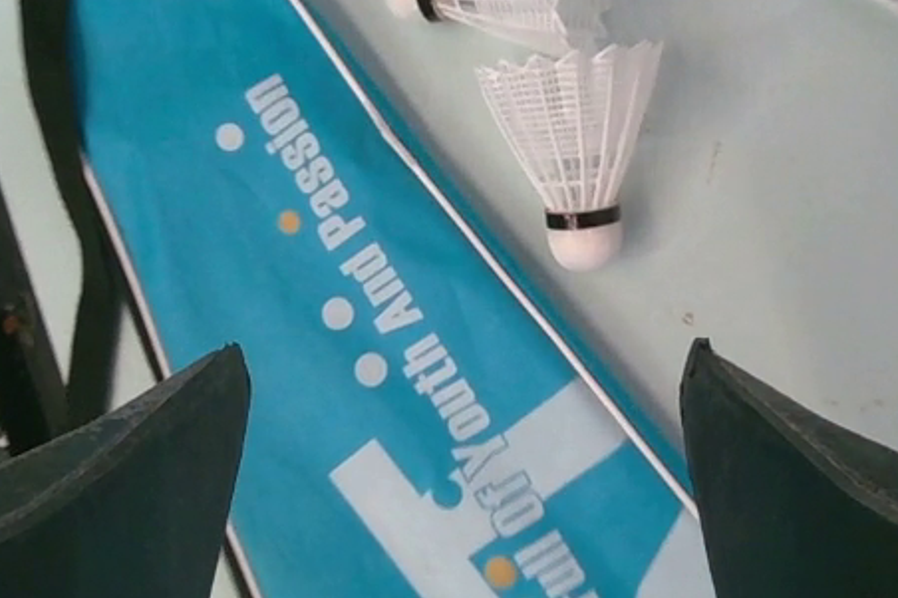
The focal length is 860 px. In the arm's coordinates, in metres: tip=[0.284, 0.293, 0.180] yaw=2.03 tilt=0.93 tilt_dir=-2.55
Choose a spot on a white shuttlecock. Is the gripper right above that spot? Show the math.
White shuttlecock: pixel (571, 102)
Spot straight below the gripper: (542, 333)
Gap right in the image ≈ 0.012 m
Gap up in the image ≈ 0.076 m
Image right, in the arm's axes = (cos(yaw), sin(yaw)) = (cos(2.03), sin(2.03)) = (-0.443, 0.896)
Image up, in the arm's axes = (-sin(yaw), cos(yaw)) = (-0.896, -0.443)
Move = gap right × image right + gap up × image up = 0.012 × (-0.443, 0.896) + 0.076 × (-0.896, -0.443) = (-0.073, -0.023) m
New position = tip + move = (0.284, 0.293) + (-0.073, -0.023) = (0.211, 0.270) m
Length of the move = √((-0.073)² + (-0.023)²) = 0.077 m
Lined up (within 0.02 m)? 0.077 ≥ 0.02, so no
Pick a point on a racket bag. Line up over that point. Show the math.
Racket bag: pixel (465, 539)
Spot straight below the gripper: (542, 333)
Gap right in the image ≈ -0.028 m
Gap up in the image ≈ -0.074 m
Image right, in the arm's axes = (cos(yaw), sin(yaw)) = (cos(2.03), sin(2.03)) = (-0.443, 0.896)
Image up, in the arm's axes = (-sin(yaw), cos(yaw)) = (-0.896, -0.443)
Move = gap right × image right + gap up × image up = -0.028 × (-0.443, 0.896) + (-0.074) × (-0.896, -0.443) = (0.079, 0.008) m
New position = tip + move = (0.284, 0.293) + (0.079, 0.008) = (0.363, 0.301) m
Length of the move = √(0.079² + 0.008²) = 0.079 m
Lined up already (within 0.02 m)? 0.079 ≥ 0.02, so no
